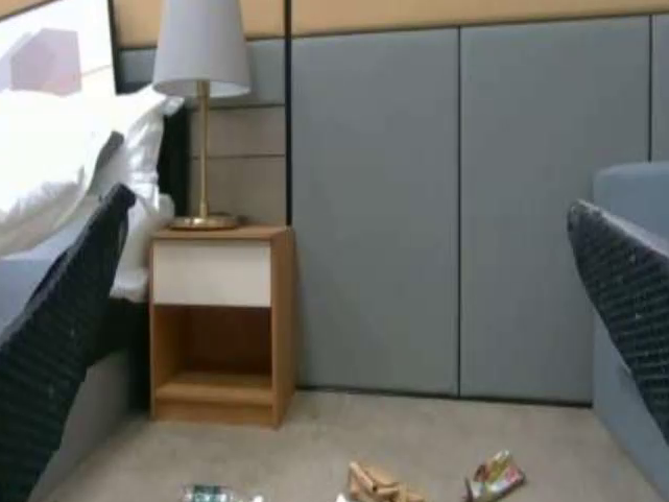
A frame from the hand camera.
camera depth of the point at (539, 330) = 1.67 meters
camera depth of the point at (48, 58) = 1.75 meters
camera depth of the point at (74, 63) = 1.73 meters
camera depth of the point at (654, 145) = 1.58 meters
